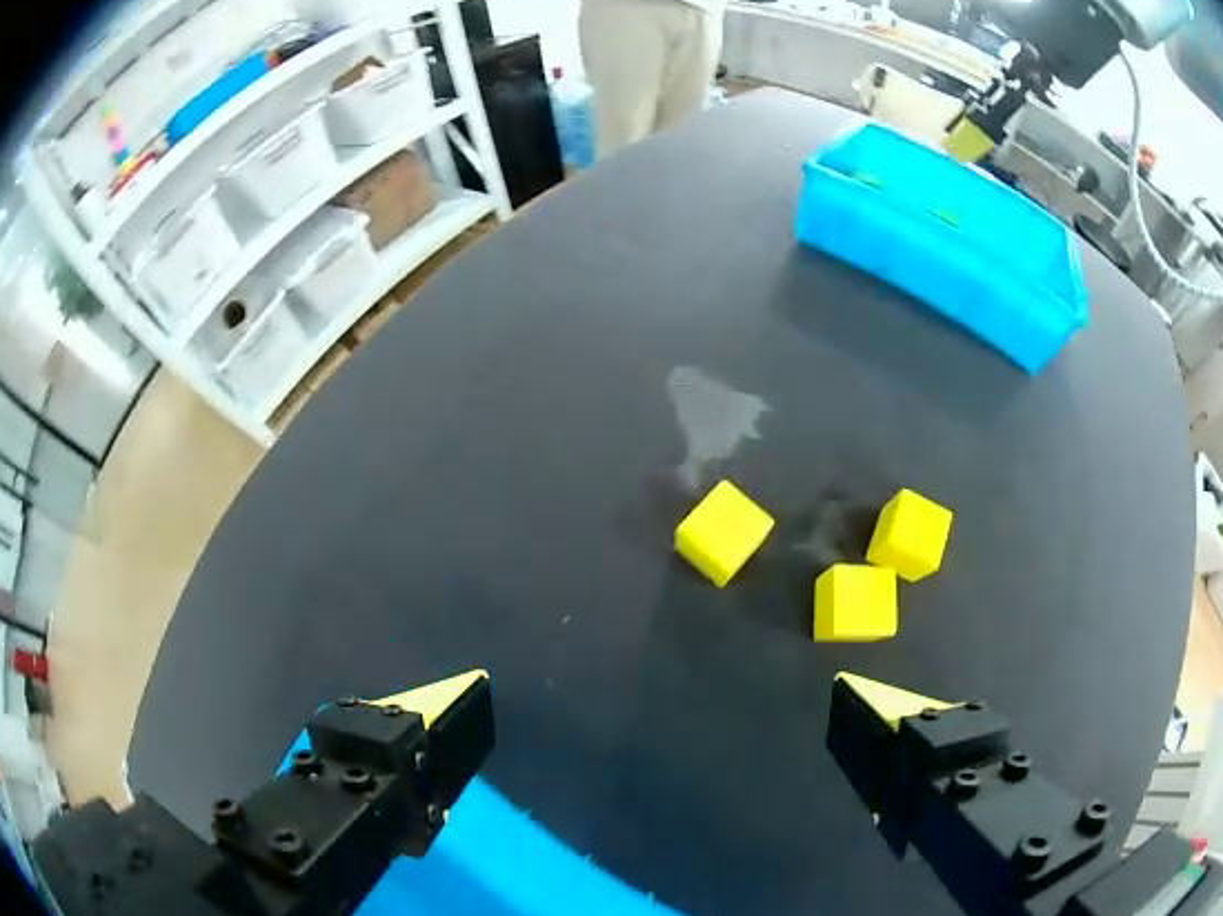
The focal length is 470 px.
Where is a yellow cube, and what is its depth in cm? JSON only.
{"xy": [719, 534], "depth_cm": 19.6}
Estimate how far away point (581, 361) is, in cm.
26.8
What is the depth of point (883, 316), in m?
0.282
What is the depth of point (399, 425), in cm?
25.6
